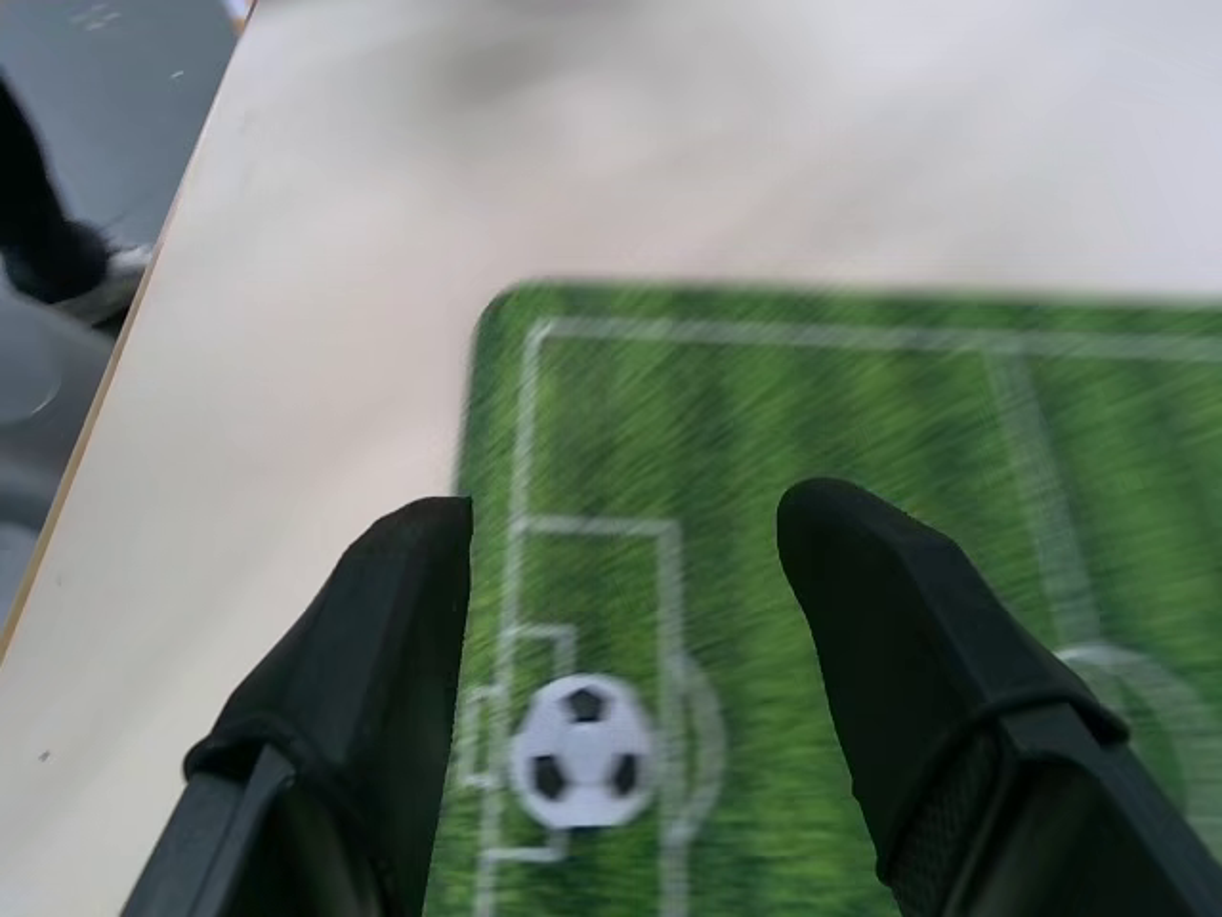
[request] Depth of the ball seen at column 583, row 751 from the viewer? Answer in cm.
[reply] Roughly 13 centimeters.
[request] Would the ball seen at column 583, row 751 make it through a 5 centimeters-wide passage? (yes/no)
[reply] Yes.
